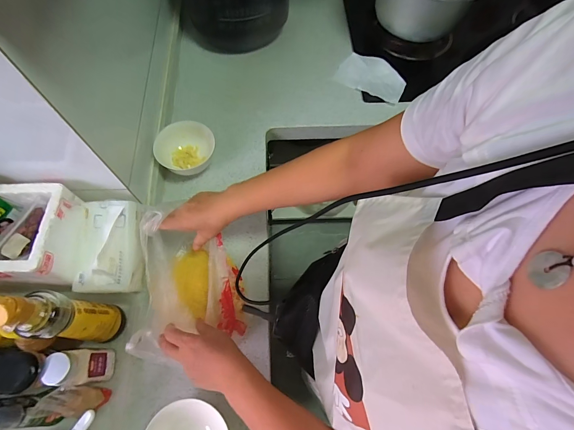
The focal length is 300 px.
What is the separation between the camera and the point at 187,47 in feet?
2.743

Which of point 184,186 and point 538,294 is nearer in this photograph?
point 538,294

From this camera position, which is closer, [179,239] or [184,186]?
[179,239]

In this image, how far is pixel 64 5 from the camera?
689 millimetres

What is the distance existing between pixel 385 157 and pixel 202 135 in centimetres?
44.8

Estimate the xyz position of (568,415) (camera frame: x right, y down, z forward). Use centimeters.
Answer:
(13.1, 9.4, 14.3)

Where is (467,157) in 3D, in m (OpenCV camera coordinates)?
(0.129, -0.041, 0.223)

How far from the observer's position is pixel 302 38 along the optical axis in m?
0.904

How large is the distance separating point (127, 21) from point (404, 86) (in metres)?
0.721

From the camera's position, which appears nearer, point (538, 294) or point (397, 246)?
point (538, 294)

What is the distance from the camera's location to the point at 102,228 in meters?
0.502

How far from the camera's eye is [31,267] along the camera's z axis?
0.418m

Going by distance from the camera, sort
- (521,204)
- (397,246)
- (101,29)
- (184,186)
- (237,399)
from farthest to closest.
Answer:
(101,29)
(184,186)
(237,399)
(397,246)
(521,204)

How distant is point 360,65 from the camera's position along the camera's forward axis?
0.816 m

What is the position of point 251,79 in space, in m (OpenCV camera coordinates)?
(-0.094, -0.356, 0.798)

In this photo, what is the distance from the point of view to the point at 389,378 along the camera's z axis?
8.96 inches

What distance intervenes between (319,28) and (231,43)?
0.290 metres

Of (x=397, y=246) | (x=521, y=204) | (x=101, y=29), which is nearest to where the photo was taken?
(x=521, y=204)

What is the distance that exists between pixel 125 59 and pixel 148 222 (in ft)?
1.943

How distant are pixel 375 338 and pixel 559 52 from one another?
0.724ft

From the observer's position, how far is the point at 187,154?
657 mm

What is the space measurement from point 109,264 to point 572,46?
23.03 inches

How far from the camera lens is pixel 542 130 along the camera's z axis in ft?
0.625
